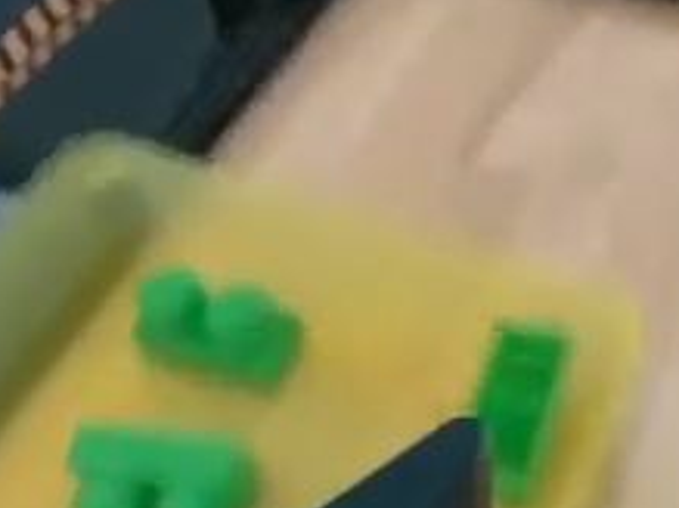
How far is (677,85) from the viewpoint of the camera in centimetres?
49.7

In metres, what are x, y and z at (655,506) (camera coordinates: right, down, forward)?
(0.119, 0.096, 0.363)

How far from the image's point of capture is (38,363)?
1.428 feet

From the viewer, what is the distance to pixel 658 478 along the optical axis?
369 mm

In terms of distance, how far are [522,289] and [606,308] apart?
34 millimetres

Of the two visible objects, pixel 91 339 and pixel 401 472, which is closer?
pixel 401 472

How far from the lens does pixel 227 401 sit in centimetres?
42.7

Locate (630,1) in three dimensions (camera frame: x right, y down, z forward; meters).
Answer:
(0.160, -0.141, 0.542)

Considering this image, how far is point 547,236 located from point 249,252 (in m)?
0.131

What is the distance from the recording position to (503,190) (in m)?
0.475

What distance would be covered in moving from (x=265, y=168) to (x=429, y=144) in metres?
0.080

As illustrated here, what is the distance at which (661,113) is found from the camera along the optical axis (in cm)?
48.7

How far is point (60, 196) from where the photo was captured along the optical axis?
425 mm

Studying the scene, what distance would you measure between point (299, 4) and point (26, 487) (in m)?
0.278

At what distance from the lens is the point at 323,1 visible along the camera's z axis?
563 millimetres

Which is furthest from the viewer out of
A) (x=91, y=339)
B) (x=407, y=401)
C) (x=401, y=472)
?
(x=91, y=339)

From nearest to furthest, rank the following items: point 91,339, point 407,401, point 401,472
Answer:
point 401,472 → point 407,401 → point 91,339

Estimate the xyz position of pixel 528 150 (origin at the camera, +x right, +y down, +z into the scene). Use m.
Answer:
(0.092, -0.051, 0.488)

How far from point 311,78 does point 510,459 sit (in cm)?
25.7

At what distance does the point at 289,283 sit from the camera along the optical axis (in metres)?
0.454

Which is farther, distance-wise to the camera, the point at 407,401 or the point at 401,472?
the point at 407,401

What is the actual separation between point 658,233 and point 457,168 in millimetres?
104
